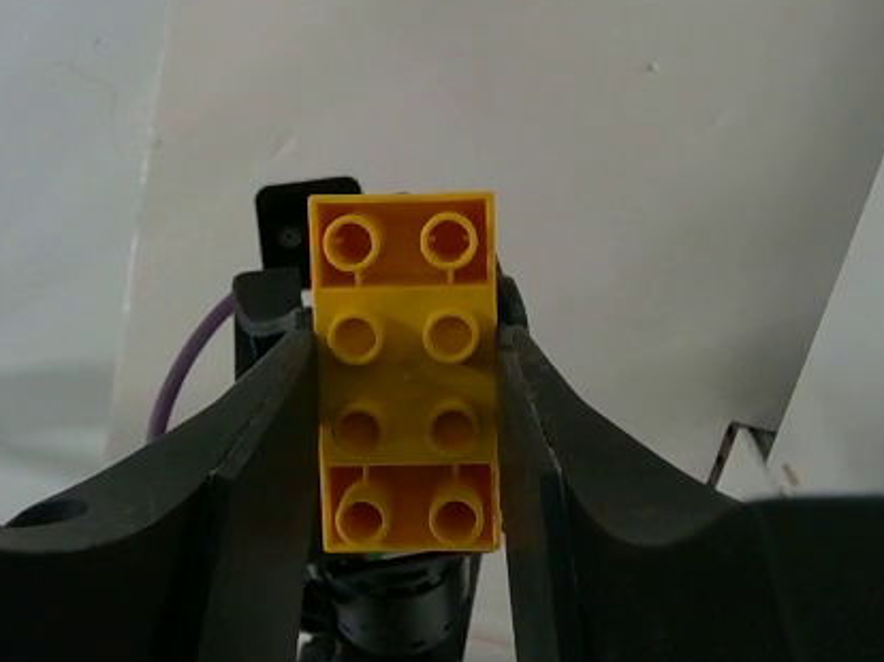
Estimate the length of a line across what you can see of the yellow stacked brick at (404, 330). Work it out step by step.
Real span ~ 6.0 cm
Endpoints: (401, 196), (410, 555)
Span in pixels = sqrt((410 - 401)**2 + (555 - 196)**2) = 359 px
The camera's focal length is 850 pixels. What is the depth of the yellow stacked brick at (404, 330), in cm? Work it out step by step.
Depth = focal length * real span / span in pixels = 850 * 6.0 / 359 = 14.2 cm
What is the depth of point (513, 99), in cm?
66.7
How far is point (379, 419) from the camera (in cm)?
13.6
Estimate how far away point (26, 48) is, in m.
0.730
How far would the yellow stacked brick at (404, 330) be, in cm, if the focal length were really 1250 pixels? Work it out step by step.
Depth = focal length * real span / span in pixels = 1250 * 6.0 / 359 = 20.9 cm
